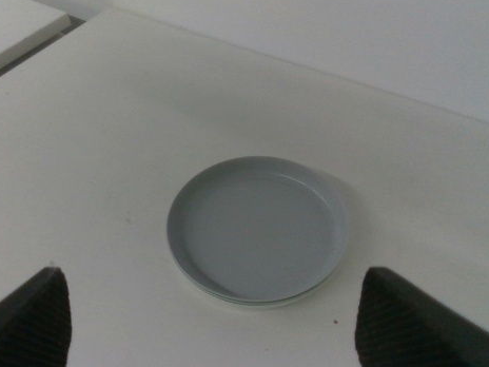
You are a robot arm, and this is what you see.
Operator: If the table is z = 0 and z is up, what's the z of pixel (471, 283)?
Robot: 0.000 m
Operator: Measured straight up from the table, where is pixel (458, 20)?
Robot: 0.120 m
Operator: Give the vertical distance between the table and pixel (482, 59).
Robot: 0.080 m
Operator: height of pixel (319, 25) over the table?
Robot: 0.073 m
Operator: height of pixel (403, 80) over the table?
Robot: 0.026 m
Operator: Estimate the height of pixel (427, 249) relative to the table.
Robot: 0.000 m
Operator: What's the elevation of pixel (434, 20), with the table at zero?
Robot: 0.114 m
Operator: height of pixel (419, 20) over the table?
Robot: 0.109 m
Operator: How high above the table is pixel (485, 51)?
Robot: 0.090 m
